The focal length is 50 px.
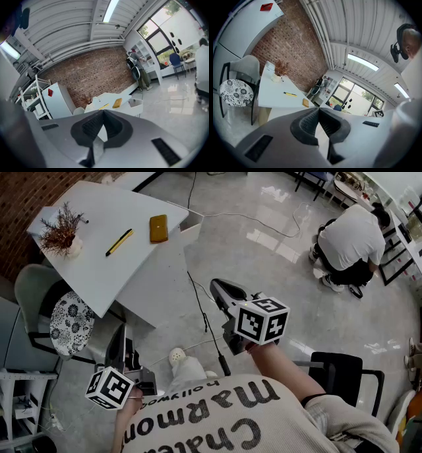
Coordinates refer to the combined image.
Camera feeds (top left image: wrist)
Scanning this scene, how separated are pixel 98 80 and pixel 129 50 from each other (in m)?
2.283

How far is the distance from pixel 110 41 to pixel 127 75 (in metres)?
1.803

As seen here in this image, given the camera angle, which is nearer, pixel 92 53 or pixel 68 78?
pixel 68 78

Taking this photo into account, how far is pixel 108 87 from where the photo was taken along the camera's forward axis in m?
1.933

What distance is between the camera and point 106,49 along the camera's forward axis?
221.2cm

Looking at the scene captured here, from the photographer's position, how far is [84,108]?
5.166ft

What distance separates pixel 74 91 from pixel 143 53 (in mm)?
3149

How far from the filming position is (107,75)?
2004 millimetres

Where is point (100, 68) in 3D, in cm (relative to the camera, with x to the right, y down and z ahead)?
(-17.3, -61.9, 196.0)

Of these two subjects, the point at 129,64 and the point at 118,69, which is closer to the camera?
the point at 129,64

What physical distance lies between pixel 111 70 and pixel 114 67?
0.224 meters

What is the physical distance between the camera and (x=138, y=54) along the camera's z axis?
195.8cm

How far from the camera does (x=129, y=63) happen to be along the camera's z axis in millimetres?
1697

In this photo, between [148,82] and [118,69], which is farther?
[118,69]

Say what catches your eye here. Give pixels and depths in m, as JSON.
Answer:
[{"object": "drawer", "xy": [136, 104], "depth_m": 0.697}, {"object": "case", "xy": [117, 103], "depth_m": 0.493}]

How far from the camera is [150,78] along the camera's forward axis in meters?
2.124

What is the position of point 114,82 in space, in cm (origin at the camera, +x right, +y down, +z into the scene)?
(41.0, -6.1, 204.6)

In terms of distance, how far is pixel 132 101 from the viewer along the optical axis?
78.0cm
